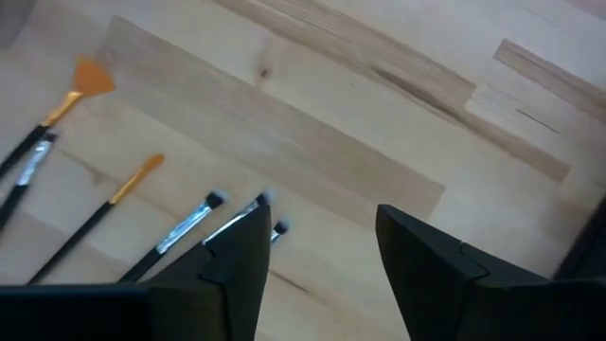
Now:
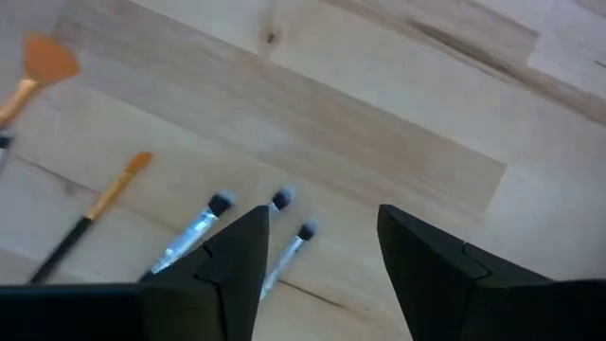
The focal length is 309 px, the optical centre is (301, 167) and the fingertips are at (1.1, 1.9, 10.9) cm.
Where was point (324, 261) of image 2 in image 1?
[296, 253]
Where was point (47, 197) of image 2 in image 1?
[80, 184]
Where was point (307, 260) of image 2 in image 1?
[281, 250]
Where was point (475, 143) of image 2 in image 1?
[422, 167]
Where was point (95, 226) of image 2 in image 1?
[115, 209]
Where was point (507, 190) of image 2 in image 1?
[446, 207]
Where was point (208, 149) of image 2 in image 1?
[209, 156]
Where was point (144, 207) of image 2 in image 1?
[154, 198]
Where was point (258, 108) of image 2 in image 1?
[250, 127]
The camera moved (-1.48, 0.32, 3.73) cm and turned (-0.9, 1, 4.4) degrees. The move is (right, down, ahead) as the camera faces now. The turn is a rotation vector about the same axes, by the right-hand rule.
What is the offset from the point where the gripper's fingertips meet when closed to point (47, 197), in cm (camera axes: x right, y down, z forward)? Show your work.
Same point in image 1: (80, 184)
Lens distortion: small
With the camera's turn undone = (80, 184) rotated by (0.9, -1, -4.4) degrees = (74, 197)
Disparity in x = 74 - 47 = 27 px
Pixels from centre = 74 - 301 = -227 px
Depth = (focal length * move right - pixels from centre * move ahead) / disparity = (309 * (-1.48) - (-227) * 3.73) / 27 = (-457.32 - (-846.71)) / 27 = 389.39 / 27 = 14.4 cm
Right of the camera ~ -12.0 cm
Down from the camera ~ 1.4 cm
Offset = (right, down, depth) - fingertips = (-12.0, 1.4, 14.4) - (1.1, 1.9, 10.9) = (-13.1, -0.5, 3.5) cm
If I closed now, would that point be between the fingertips? no
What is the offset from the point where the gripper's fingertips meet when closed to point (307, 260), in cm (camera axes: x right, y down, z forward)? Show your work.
Same point in image 1: (281, 250)
Lens distortion: small
With the camera's turn undone = (281, 250) rotated by (0.9, -1, -4.4) degrees = (282, 246)
Disparity in x = 282 - 307 = -25 px
Pixels from centre = 282 - 301 = -19 px
Depth = (focal length * move right - pixels from centre * move ahead) / disparity = (309 * (-1.48) - (-19) * 3.73) / (-25) = (-457.32 - (-70.87)) / (-25) = -386.45 / (-25) = 15.5 cm
Right of the camera = (x - centre x) * depth / focal length = (307 - 301) * 15.5 / 309 = 0.3 cm
Down from the camera = (y - centre y) * depth / focal length = (260 - 167) * 15.5 / 309 = 4.7 cm
Offset = (right, down, depth) - fingertips = (0.3, 4.7, 15.5) - (1.1, 1.9, 10.9) = (-0.8, 2.8, 4.6) cm
If I closed now, would that point be between the fingertips? no
